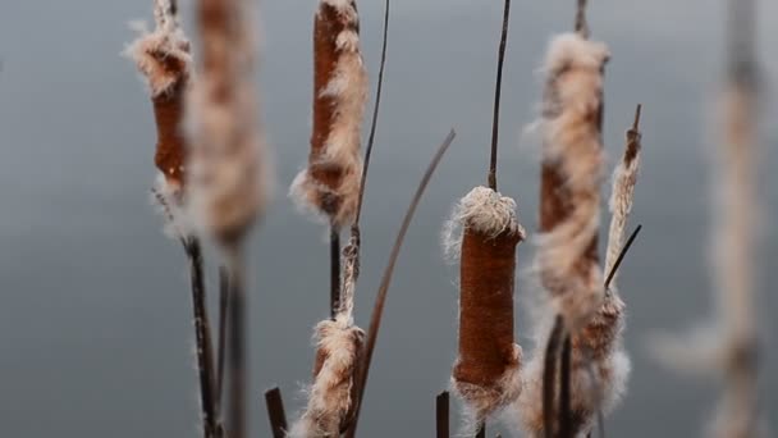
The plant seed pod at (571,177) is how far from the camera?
Approx. 83.9 centimeters.
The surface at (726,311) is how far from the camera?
Approx. 61.2 centimeters.
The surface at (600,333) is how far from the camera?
Approx. 112.5 centimeters.
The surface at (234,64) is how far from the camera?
Approx. 60.5 centimeters.
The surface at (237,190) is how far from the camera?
Approx. 61.0 centimeters.
